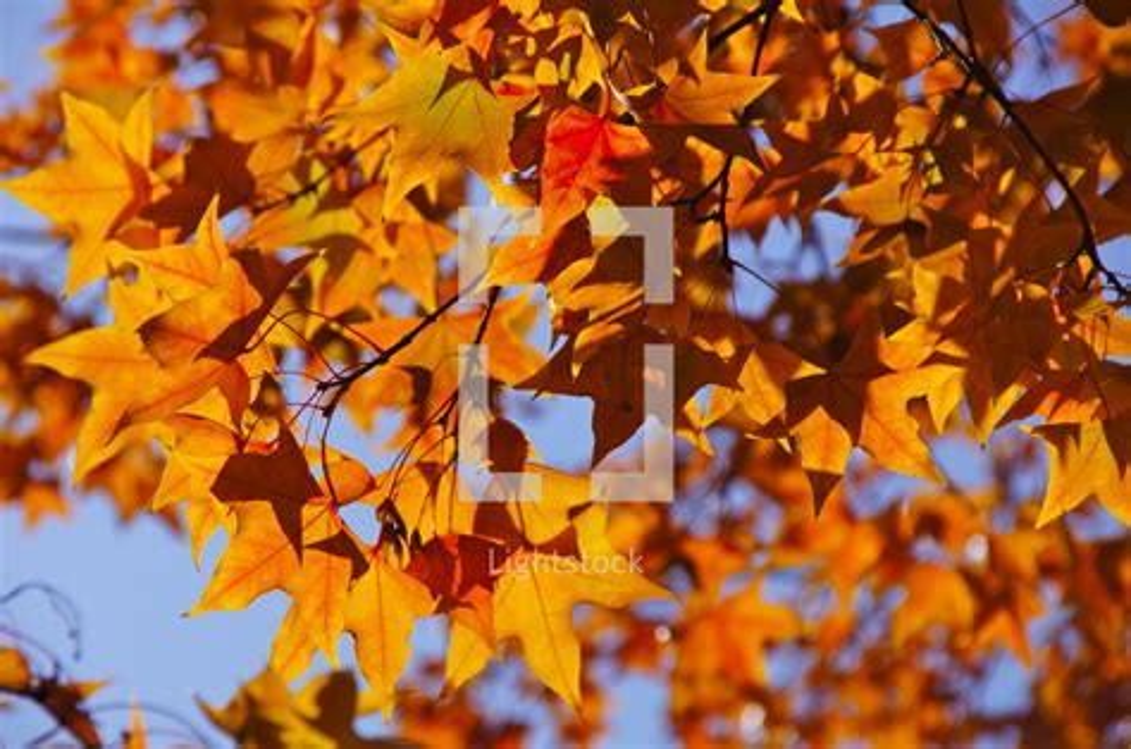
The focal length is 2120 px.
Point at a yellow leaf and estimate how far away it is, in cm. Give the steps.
Position in the image: (385, 626)
Edges: (385, 716), (387, 564)
Size in pixels = √((387 − 385)² + (716 − 564)²) = 152 px
Actual size ≈ 8.5 cm
Distance = focal length × actual size / size in pixels = 2120 × 8.5 / 152 = 118.6 cm
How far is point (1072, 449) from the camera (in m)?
1.191
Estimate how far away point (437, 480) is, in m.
1.208
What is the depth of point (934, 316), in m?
1.159
